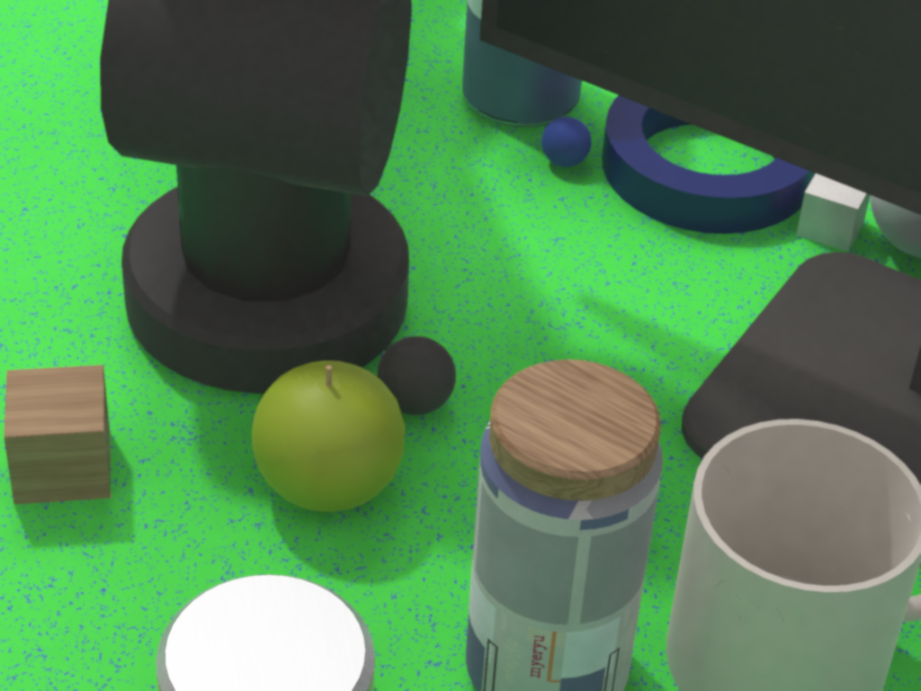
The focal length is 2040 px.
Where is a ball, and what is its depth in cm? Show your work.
Position in the image: (417, 374)
Opposite edges: (397, 341), (440, 406)
Size in the image = √((440 - 397)² + (406 - 341)²) = 78 px
Real size ≈ 3.6 cm
Depth = focal length · real size / size in the image = 2040 · 3.6 / 78 = 94.2 cm
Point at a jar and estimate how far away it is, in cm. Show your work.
Position in the image: (562, 529)
Opposite edges: (475, 521), (651, 534)
Size in the image = √((651 - 475)² + (534 - 521)²) = 176 px
Real size ≈ 6.6 cm
Depth = focal length · real size / size in the image = 2040 · 6.6 / 176 = 76.5 cm
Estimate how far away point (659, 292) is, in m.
1.015
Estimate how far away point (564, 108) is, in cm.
111.0
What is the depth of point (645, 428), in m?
0.734
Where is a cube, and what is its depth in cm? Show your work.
Position in the image: (832, 212)
Opposite edges: (803, 203), (863, 223)
Size in the image = √((863 - 803)² + (223 - 203)²) = 63 px
Real size ≈ 3.3 cm
Depth = focal length · real size / size in the image = 2040 · 3.3 / 63 = 106.9 cm
